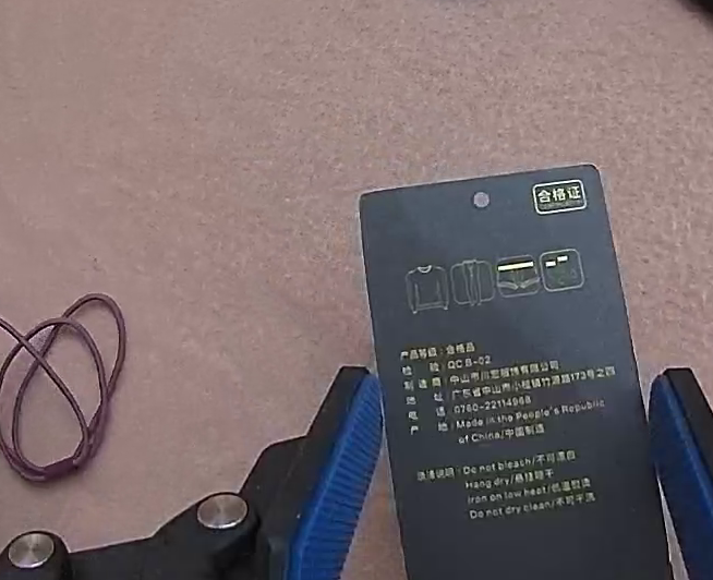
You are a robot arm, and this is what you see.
From the viewpoint of this photo, the spot at pixel (335,529) is 9.2 cm away.
From the viewpoint of this photo, the spot at pixel (59,457) is 19.0 cm away.
From the viewpoint of this photo, the spot at pixel (384,218) is 13.6 cm away.
From the viewpoint of this photo, the spot at pixel (334,430) is 10.2 cm away.
From the viewpoint of this photo, the spot at pixel (188,39) is 22.4 cm away.
From the viewpoint of this photo, the spot at pixel (232,483) is 17.0 cm away.
The spot at pixel (36,352) lies at roughly 20.4 cm from the camera.
Taking depth into account, the spot at pixel (334,430) and the spot at pixel (232,483) are 8.0 cm apart.
